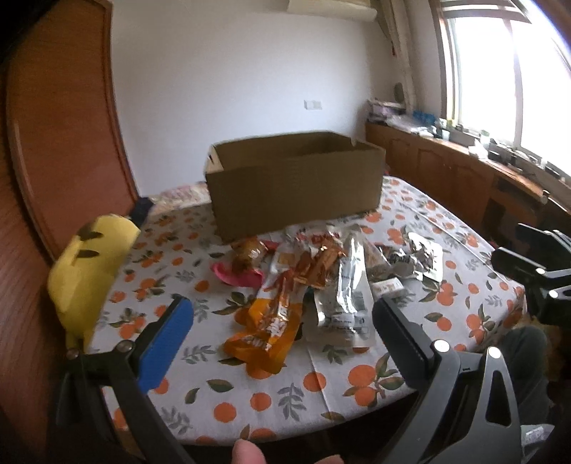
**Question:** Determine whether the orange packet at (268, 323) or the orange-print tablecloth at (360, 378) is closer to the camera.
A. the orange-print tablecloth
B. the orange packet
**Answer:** A.

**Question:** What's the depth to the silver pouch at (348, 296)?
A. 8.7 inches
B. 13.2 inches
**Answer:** A.

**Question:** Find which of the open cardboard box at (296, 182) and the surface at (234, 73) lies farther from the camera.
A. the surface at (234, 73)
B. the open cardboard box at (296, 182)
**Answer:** A.

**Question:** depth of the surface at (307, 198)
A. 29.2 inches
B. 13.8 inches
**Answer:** B.

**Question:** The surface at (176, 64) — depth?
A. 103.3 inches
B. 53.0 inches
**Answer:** B.

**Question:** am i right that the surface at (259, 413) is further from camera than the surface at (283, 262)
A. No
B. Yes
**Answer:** A.

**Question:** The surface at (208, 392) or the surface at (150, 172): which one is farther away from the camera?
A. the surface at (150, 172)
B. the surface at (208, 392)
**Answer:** A.

